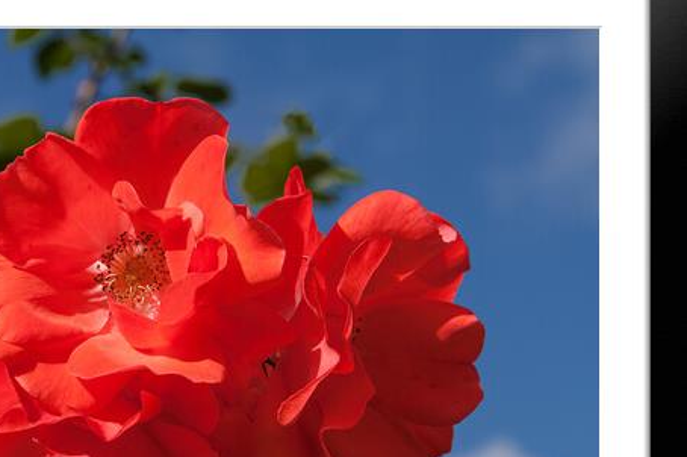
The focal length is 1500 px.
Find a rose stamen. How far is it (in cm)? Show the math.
Location: (133, 271)
Endpoints: (124, 232), (146, 315)
Apparent size = √((146 - 124)² + (315 - 232)²) = 86 px
Physical size ≈ 2.0 cm
Distance = focal length × physical size / apparent size = 1500 × 2.0 / 86 = 34.9 cm
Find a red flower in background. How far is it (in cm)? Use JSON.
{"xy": [368, 373], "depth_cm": 34.2}
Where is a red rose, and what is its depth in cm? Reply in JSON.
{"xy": [112, 271], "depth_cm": 35.2}
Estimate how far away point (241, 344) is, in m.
0.318
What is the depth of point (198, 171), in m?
0.327
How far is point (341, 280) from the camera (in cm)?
32.5
